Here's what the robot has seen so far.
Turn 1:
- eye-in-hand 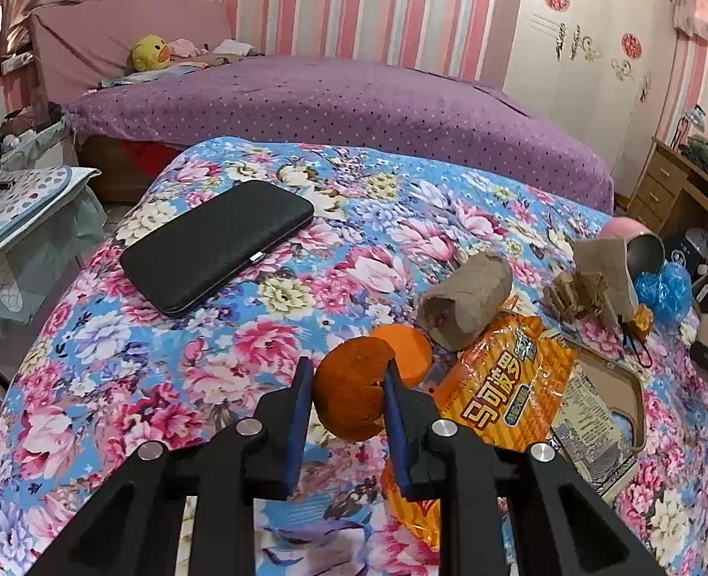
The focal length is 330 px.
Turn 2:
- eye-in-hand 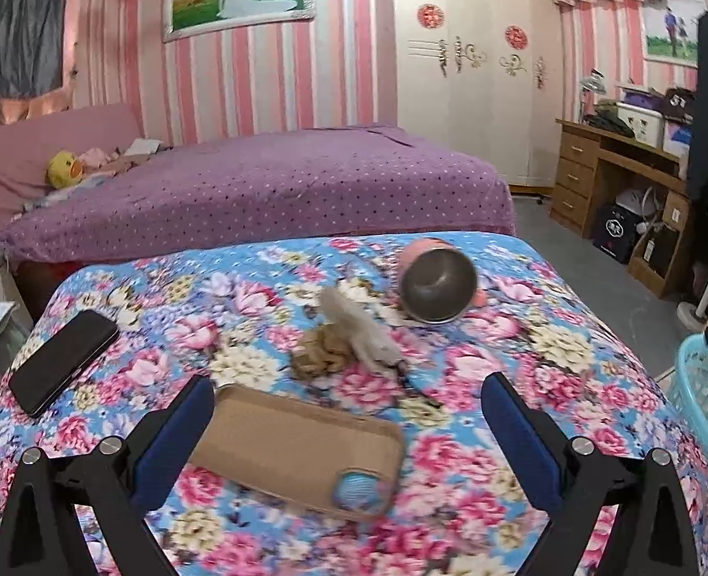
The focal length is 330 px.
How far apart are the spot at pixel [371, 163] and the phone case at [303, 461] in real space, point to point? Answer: 0.960 m
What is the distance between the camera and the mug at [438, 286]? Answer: 0.314 m
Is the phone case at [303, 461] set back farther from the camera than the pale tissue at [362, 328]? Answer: nope
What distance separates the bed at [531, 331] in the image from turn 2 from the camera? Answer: 0.284 m
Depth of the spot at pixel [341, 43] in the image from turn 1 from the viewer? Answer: 2.145 m
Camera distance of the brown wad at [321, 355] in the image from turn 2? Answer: 0.252 m
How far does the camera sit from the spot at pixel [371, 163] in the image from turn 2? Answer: 0.999 m
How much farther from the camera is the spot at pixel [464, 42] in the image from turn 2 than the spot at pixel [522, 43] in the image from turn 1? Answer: 0.296 m
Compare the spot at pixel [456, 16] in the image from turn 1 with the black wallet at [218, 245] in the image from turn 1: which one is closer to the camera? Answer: the black wallet at [218, 245] in the image from turn 1
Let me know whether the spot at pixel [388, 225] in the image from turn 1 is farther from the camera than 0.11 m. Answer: yep
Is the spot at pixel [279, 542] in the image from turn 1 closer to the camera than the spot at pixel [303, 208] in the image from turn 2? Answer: yep
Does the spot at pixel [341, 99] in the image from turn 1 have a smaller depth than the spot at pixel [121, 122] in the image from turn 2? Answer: yep
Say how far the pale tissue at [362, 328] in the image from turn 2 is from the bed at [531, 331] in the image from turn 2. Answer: 0.174 m
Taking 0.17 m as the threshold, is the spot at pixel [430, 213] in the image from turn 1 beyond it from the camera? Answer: yep
